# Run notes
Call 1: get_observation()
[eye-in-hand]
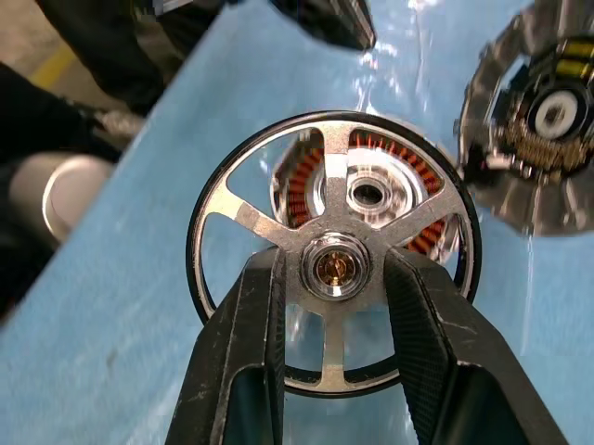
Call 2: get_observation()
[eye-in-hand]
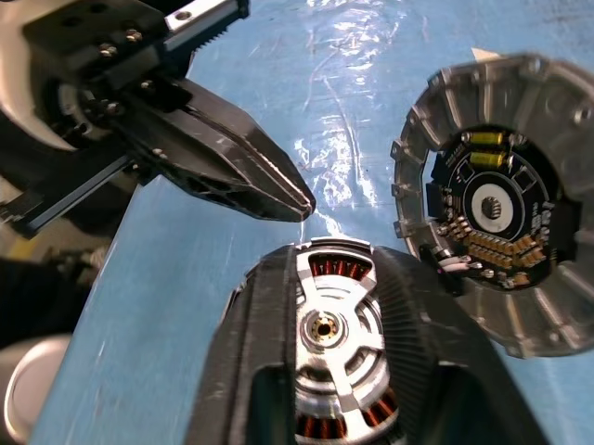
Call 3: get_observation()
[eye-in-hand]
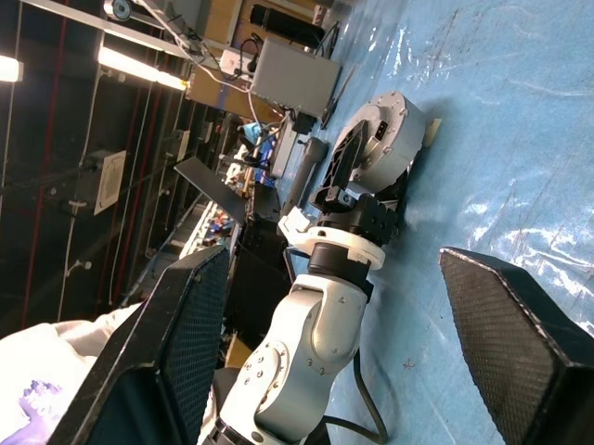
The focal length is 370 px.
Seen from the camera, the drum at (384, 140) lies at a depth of 29 centimeters.
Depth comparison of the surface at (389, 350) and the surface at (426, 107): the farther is the surface at (426, 107).
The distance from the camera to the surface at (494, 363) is 8 centimeters.
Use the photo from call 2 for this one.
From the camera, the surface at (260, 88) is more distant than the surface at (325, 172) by 7 centimeters.
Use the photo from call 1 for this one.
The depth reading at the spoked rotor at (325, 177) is 10 centimeters.
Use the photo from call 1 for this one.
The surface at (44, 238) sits 31 centimeters from the camera.
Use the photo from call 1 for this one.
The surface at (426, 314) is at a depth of 7 centimeters.
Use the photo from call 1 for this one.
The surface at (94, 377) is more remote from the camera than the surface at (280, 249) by 7 centimeters.
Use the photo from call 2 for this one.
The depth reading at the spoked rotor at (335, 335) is 14 centimeters.
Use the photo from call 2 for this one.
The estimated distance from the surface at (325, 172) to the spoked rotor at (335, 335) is 13 centimeters.
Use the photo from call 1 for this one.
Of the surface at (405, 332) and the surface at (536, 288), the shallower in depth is the surface at (405, 332).
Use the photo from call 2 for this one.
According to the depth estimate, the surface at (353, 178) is 24 centimeters from the camera.
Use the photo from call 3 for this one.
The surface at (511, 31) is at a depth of 23 centimeters.
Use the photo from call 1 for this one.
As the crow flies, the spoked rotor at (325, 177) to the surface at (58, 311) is 16 centimeters.
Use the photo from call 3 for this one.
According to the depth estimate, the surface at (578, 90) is 17 centimeters from the camera.
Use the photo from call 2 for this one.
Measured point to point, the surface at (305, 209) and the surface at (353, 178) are 14 centimeters apart.
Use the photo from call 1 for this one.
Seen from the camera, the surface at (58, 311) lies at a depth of 18 centimeters.
